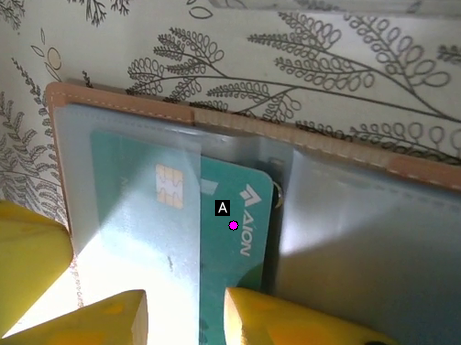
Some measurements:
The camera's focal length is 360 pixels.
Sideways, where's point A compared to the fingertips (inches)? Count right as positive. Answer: +0.4
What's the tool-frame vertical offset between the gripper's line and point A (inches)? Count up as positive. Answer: +0.9
